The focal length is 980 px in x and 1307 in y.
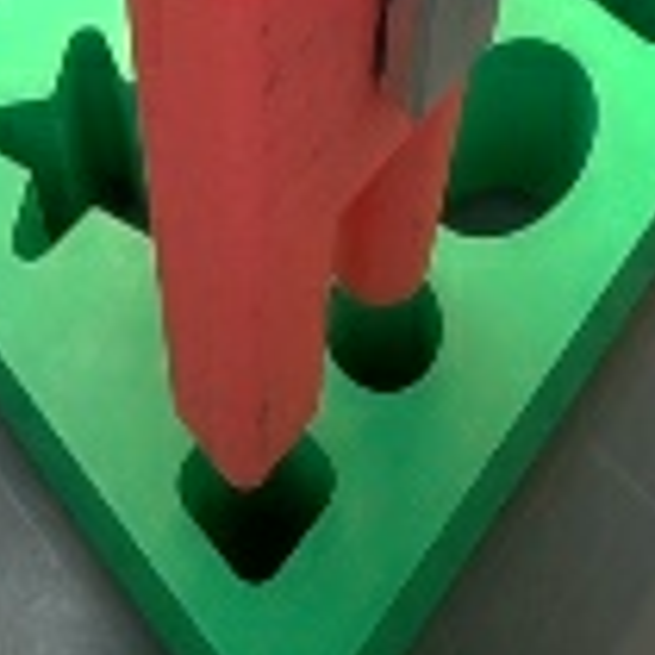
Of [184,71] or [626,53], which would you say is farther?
[626,53]

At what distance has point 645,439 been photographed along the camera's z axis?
272 millimetres

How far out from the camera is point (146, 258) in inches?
9.07

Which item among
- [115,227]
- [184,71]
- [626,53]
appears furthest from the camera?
[626,53]

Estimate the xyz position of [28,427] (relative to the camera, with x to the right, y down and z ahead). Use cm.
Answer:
(-7.3, 1.8, 24.1)

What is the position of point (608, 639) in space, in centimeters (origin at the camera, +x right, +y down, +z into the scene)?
(6.9, 5.7, 25.1)

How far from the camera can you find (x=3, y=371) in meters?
0.227

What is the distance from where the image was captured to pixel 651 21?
325mm

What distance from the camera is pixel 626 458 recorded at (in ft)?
0.885

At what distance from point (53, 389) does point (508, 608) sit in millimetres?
120

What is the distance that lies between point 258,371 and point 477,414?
6.8 centimetres

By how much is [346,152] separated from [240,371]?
0.118 feet

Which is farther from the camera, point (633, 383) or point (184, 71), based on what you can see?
point (633, 383)

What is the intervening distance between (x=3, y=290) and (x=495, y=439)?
0.115 meters

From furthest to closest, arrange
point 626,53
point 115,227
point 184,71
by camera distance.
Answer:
point 626,53
point 115,227
point 184,71

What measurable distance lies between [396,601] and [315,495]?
0.035 m

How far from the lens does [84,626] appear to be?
24.8 cm

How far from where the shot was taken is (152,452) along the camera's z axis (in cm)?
21.2

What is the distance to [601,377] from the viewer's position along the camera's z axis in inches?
10.99

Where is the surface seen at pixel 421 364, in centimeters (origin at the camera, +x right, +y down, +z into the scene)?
(2.4, 0.7, 25.5)

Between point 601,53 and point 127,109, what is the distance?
5.09 inches

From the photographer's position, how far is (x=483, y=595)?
25.4 cm
